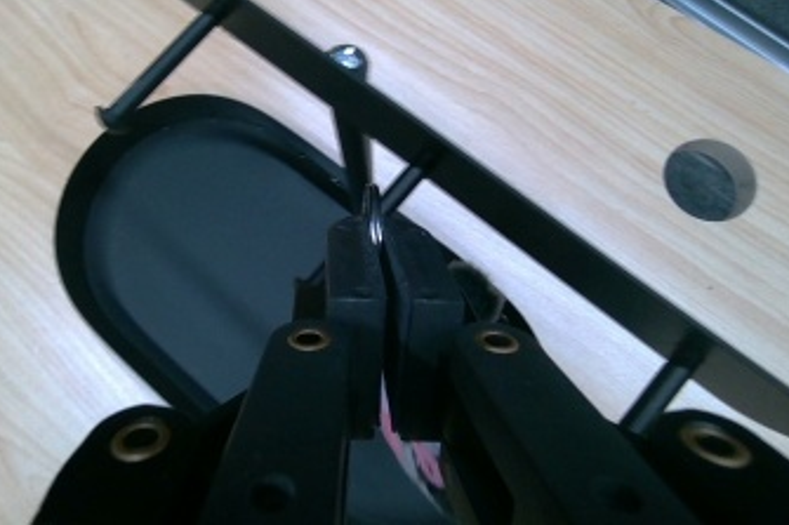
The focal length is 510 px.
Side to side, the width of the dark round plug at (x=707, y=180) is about two inches.
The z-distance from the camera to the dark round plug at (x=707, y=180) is twelve inches.
